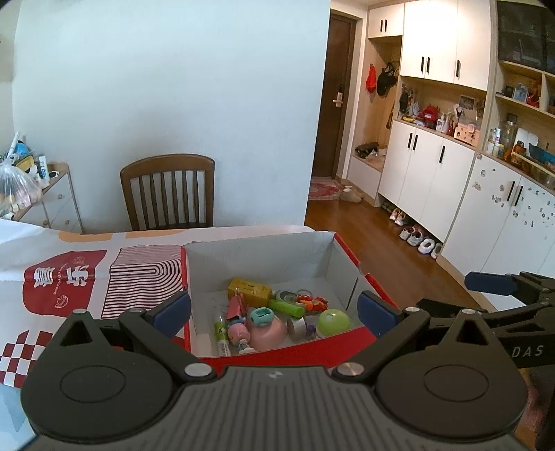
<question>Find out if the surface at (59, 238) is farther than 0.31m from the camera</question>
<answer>yes</answer>
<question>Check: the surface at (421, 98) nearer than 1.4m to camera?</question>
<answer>no</answer>
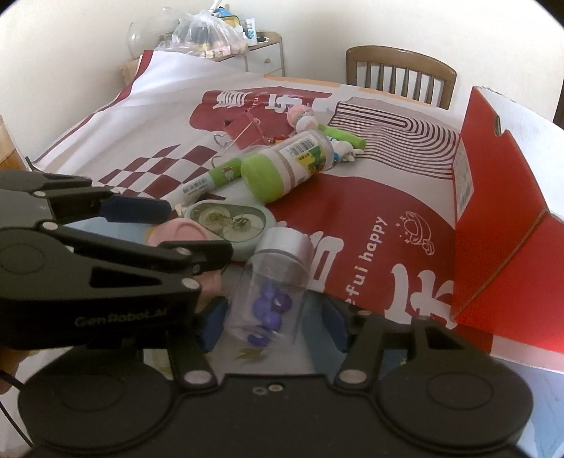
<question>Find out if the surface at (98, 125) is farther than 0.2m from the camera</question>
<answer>yes</answer>
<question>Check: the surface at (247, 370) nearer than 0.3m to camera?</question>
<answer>yes</answer>
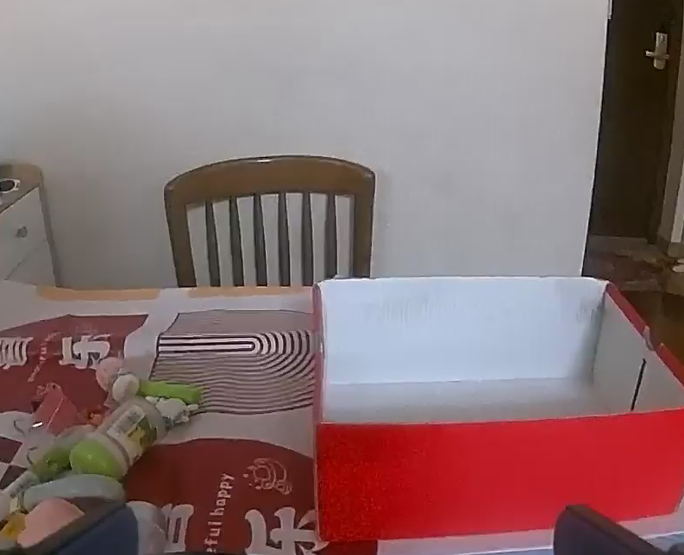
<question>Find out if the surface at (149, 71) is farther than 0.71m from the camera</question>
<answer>yes</answer>
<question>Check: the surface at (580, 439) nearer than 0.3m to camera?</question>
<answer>no</answer>
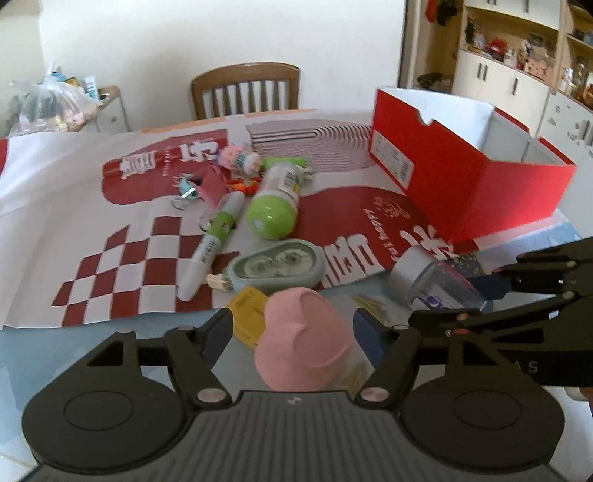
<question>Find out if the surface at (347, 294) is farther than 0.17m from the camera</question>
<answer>yes</answer>
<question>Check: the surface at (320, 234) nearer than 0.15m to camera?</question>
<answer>no</answer>
